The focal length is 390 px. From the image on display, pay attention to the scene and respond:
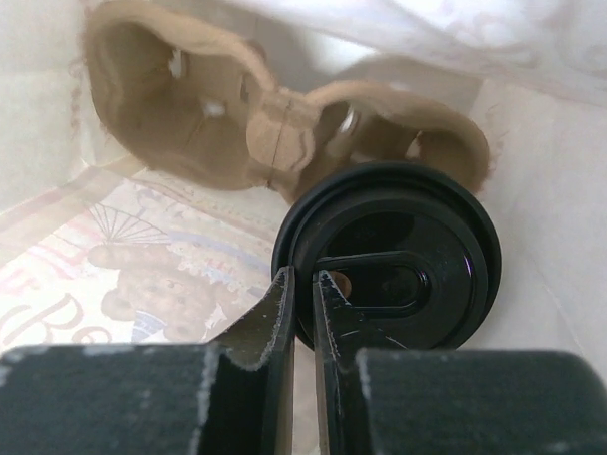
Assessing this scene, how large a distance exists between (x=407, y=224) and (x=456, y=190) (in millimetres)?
21

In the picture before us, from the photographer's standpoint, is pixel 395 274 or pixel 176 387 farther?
pixel 395 274

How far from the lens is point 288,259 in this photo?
6.17 inches

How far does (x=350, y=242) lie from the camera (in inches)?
5.87

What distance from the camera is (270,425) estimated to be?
0.188ft

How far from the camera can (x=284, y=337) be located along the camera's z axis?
0.273 ft

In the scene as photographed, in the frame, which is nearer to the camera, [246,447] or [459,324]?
[246,447]

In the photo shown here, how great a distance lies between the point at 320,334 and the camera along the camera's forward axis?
3.33 inches

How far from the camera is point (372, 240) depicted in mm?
148

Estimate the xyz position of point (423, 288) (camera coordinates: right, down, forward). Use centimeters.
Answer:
(4.6, 2.3, 15.0)

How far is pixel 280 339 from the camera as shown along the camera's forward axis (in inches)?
3.22

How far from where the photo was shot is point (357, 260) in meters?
0.145

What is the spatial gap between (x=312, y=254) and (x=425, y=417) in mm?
114

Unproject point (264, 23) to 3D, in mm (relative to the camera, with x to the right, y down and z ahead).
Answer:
(-22, -118, 226)

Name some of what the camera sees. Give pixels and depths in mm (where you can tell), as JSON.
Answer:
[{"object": "black-lidded coffee cup", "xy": [434, 247], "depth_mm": 145}, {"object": "cardboard cup carrier", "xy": [203, 106]}]

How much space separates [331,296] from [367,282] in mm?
44

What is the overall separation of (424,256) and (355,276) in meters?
0.027

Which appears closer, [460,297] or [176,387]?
[176,387]
